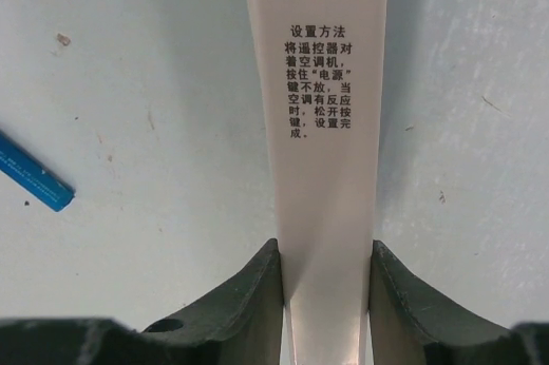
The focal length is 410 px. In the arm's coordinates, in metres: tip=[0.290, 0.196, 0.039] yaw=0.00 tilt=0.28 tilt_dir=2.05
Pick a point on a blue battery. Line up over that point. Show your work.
Blue battery: pixel (6, 156)
Spot straight below the gripper: (326, 247)
Error right in the picture ≈ -0.131 m
Error up in the picture ≈ 0.021 m
Picture right, in the arm's axes = (cos(yaw), sin(yaw)) = (cos(0.00), sin(0.00)) = (1.000, 0.000)
Picture up, in the arm's axes = (-sin(yaw), cos(yaw)) = (0.000, 1.000)
Move = error right × picture right + error up × picture up = -0.131 × (1.000, 0.000) + 0.021 × (0.000, 1.000) = (-0.131, 0.021) m
Target = tip + move = (0.290, 0.196) + (-0.131, 0.021) = (0.159, 0.217) m
Length of the move = √((-0.131)² + 0.021²) = 0.133 m
Already lined up (within 0.02 m)? 0.133 ≥ 0.02, so no
